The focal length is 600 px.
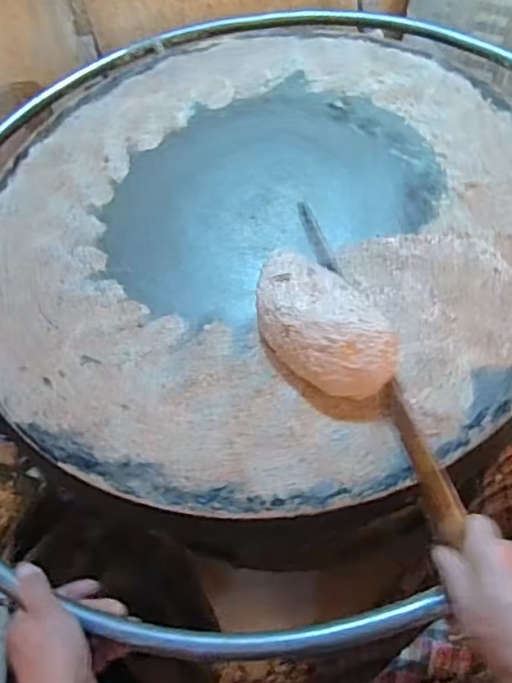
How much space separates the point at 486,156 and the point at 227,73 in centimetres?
34.5

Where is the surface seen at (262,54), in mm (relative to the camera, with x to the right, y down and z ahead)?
(12, -378, 780)

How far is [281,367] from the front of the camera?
1.756ft

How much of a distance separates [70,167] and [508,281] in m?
0.506

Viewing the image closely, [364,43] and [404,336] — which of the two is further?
[364,43]

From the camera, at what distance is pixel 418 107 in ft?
2.260

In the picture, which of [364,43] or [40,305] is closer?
[40,305]

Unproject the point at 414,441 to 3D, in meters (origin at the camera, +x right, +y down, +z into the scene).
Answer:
(0.127, 0.078, 0.468)

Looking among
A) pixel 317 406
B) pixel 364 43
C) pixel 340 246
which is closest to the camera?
pixel 317 406

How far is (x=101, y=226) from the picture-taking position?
0.661 m

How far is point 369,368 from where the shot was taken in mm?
482

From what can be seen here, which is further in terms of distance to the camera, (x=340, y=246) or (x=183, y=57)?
(x=183, y=57)

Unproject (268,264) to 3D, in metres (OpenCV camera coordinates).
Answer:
(0.014, -0.073, 0.561)

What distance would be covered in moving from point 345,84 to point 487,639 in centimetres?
62.1

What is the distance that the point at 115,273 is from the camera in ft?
2.056

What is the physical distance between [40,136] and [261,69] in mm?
288

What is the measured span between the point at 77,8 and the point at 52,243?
1.452 ft

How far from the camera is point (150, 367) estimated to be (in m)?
0.557

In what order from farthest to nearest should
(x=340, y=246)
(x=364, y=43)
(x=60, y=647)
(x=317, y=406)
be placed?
(x=364, y=43) → (x=340, y=246) → (x=317, y=406) → (x=60, y=647)

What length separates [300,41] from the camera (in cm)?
78.5

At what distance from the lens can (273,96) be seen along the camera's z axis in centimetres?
73.8

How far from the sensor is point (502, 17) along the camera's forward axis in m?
0.878

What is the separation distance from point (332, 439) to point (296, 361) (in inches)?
2.87
